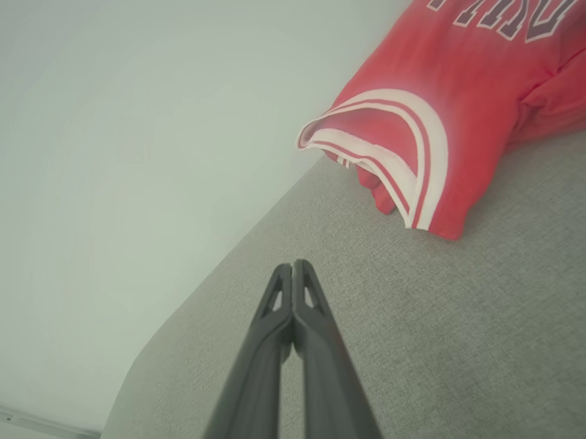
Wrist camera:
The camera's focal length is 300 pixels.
What's the range from the camera to the jersey @ [485, 92]? [cm]
Answer:
20.7cm
Could you tell me how far apart the spot at pixel [544, 178] and the spot at pixel [428, 216] really are? [cm]
Answer:
7.3cm
The jersey @ [485, 92] is how far from the spot at pixel [501, 411]? [cm]
Answer:
19.3cm
whats closer to the camera the spot at pixel [179, 53] or the spot at pixel [474, 297]
Answer:
the spot at pixel [474, 297]
Tell me the distance from the camera to the spot at pixel [352, 193]. [cm]
Answer:
34.1cm
